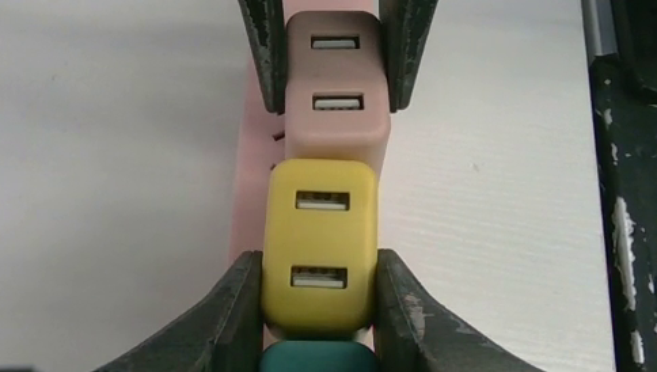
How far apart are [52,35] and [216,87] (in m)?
0.081

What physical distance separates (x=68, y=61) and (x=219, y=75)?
2.63 inches

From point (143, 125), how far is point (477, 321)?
0.505 ft

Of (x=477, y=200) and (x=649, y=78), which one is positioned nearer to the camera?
(x=477, y=200)

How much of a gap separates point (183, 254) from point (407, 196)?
0.090 m

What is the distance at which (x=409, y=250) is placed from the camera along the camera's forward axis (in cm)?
22.4

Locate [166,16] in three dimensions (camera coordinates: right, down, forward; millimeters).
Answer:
(-76, -79, 274)

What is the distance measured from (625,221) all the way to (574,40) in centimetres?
9.8

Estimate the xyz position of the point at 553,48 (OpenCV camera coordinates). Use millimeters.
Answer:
(107, -66, 279)

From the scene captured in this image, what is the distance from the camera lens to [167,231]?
0.728 feet

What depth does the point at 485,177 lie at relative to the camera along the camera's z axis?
24.2 centimetres

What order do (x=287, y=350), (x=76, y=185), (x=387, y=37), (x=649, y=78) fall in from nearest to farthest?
1. (x=287, y=350)
2. (x=387, y=37)
3. (x=76, y=185)
4. (x=649, y=78)

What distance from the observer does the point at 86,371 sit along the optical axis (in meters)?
0.196

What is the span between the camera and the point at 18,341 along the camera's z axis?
0.199m

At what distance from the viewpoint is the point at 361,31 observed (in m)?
0.149

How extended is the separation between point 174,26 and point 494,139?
154 millimetres

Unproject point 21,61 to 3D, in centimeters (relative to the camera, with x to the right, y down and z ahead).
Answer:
(-13.5, -5.5, 25.7)

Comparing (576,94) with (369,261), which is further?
(576,94)

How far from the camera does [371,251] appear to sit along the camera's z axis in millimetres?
130

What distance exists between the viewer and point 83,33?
26.7 centimetres

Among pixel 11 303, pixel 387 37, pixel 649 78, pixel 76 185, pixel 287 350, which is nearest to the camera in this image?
pixel 287 350

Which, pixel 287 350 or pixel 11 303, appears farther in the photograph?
pixel 11 303

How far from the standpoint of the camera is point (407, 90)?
0.488 ft
